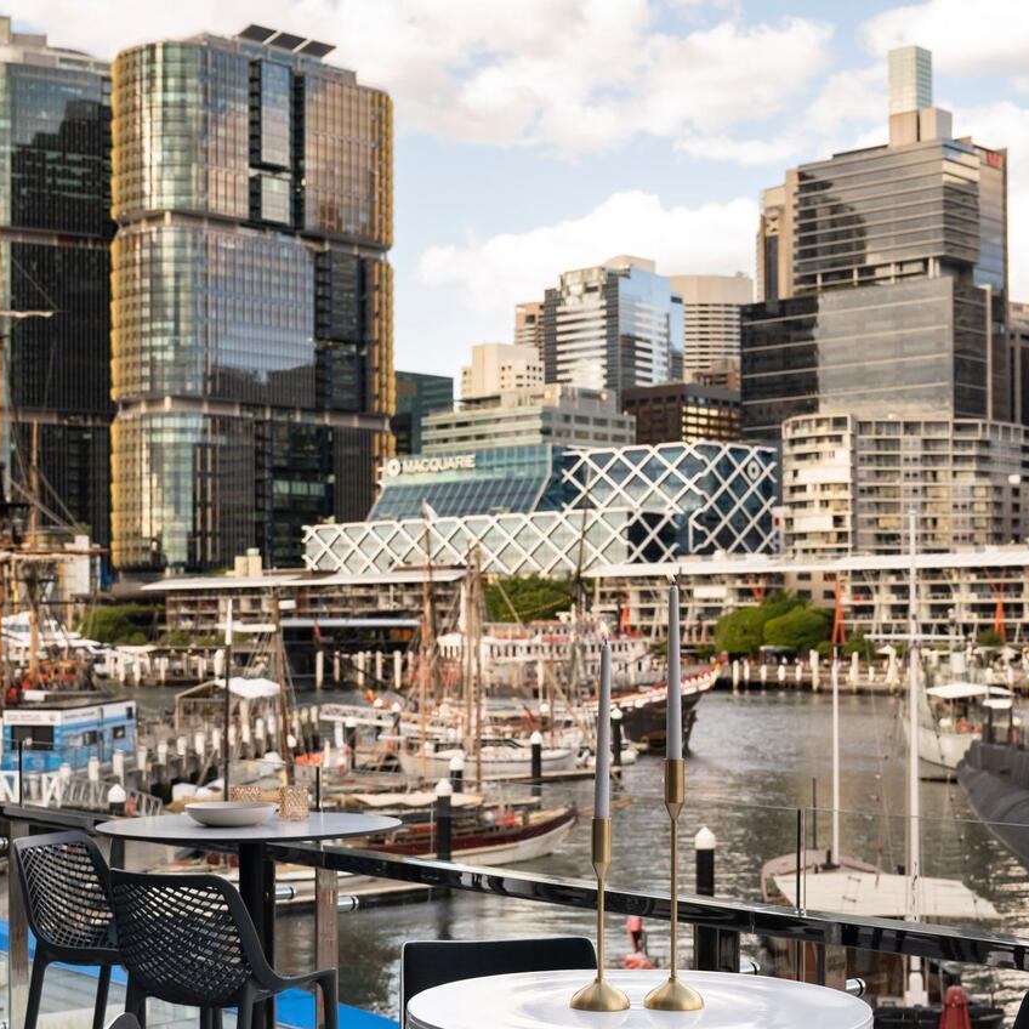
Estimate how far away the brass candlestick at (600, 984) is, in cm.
334.4
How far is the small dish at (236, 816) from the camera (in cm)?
516.0
